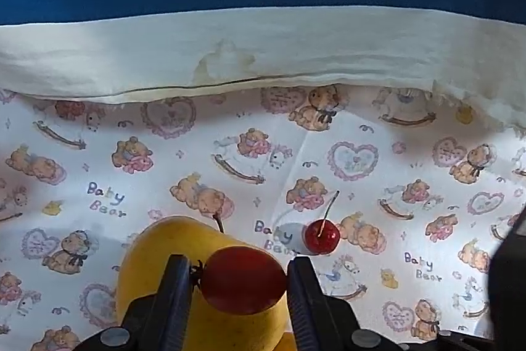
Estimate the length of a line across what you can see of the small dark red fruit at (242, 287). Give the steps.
Real size ~ 2.3 cm
Edges: (236, 315), (251, 247)
Apparent size = sqrt((251 - 236)**2 + (315 - 247)**2) = 70 px
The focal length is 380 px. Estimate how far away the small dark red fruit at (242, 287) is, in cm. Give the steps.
Distance = focal length * real size / apparent size = 380 * 2.3 / 70 = 12.5 cm
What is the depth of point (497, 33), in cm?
13.7
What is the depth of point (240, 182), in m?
0.278
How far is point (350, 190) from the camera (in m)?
0.274
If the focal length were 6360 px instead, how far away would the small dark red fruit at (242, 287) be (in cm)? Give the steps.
Distance = focal length * real size / apparent size = 6360 * 2.3 / 70 = 209.0 cm
